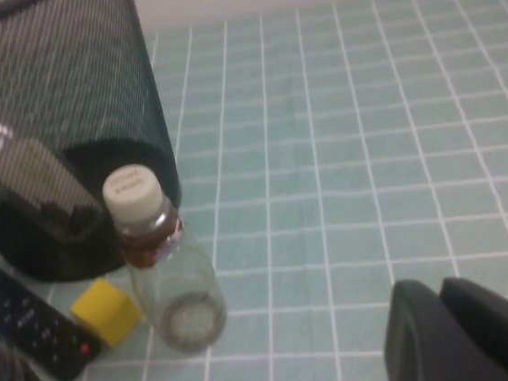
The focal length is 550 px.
Swinging the camera right or left would put the yellow block at (105, 310) closer to the centre of view. Which is it?
[A] left [B] right
A
If you covered the left half of this photo with your hand, would most of the yellow block at (105, 310) still be visible?
[A] yes [B] no
B
